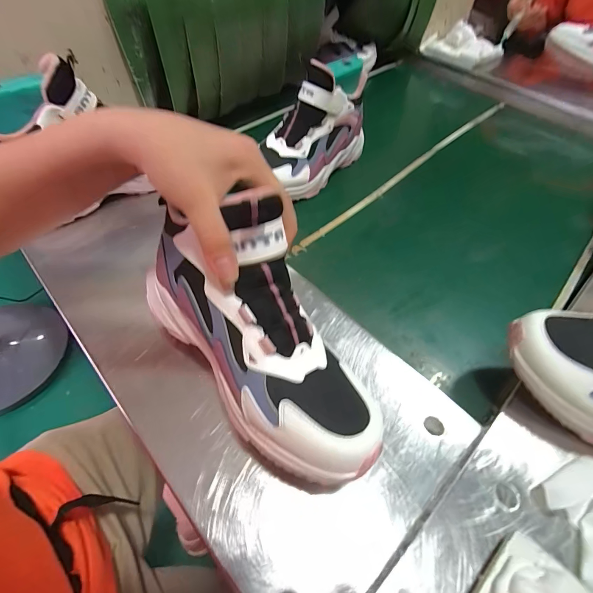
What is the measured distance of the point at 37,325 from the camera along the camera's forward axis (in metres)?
1.200

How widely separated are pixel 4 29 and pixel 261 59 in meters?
0.400

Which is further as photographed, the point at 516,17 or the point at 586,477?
the point at 516,17

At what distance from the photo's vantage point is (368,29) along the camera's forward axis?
821 millimetres

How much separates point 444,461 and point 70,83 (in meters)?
0.531

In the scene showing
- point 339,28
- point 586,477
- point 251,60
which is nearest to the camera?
point 586,477

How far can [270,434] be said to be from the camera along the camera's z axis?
0.773 ft

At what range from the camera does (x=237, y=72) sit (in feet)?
2.036

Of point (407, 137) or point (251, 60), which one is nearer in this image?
point (251, 60)

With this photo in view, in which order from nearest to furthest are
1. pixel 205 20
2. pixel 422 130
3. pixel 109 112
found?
1. pixel 109 112
2. pixel 205 20
3. pixel 422 130

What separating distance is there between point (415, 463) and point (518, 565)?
8.7 centimetres

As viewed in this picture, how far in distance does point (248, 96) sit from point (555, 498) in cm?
76.9

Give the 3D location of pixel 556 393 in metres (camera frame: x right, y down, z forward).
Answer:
(0.231, 0.086, 0.299)

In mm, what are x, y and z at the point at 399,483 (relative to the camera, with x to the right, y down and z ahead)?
(86, 156, 281)

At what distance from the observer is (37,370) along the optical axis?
1355 millimetres

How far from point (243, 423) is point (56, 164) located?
0.231 metres

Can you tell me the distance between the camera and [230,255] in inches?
8.99

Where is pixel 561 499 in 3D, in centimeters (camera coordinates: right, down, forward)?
(21.1, 16.2, 26.8)

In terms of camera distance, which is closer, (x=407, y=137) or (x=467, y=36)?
(x=467, y=36)

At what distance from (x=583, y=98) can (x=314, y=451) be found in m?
1.087

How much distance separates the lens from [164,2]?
1.457ft

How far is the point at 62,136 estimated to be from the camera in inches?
9.00

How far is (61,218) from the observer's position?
10.78 inches
